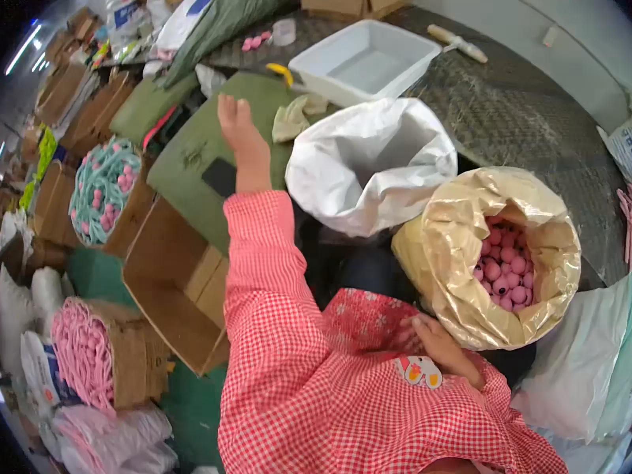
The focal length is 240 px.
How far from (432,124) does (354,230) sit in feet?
0.96

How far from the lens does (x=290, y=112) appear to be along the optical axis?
0.60 metres

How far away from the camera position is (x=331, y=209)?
0.47m

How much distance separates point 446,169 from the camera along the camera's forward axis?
18.45 inches

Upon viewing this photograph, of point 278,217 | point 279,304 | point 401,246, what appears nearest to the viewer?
point 279,304

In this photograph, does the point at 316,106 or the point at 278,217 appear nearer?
the point at 278,217

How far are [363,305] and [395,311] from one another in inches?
3.08

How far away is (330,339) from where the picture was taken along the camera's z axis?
1.610 feet

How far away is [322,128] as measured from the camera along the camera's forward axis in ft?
1.64

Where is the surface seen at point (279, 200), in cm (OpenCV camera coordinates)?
(-5.6, -5.6, 36.8)

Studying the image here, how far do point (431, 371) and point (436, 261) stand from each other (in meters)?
0.17

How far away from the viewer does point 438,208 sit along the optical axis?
1.008 ft

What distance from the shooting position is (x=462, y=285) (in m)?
0.30

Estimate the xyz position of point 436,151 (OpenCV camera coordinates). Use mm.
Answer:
(261, -192, 463)

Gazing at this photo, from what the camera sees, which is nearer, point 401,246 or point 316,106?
point 401,246

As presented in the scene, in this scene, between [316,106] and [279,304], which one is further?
[316,106]

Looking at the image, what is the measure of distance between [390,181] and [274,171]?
281 millimetres

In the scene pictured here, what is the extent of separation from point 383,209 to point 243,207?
298 millimetres

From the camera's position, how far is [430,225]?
320 millimetres

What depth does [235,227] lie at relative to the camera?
1.119 feet

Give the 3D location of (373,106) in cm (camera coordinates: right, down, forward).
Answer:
(12.2, -29.2, 47.3)

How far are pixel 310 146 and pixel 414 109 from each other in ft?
0.81

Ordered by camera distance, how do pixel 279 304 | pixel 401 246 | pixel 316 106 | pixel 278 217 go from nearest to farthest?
1. pixel 279 304
2. pixel 278 217
3. pixel 401 246
4. pixel 316 106
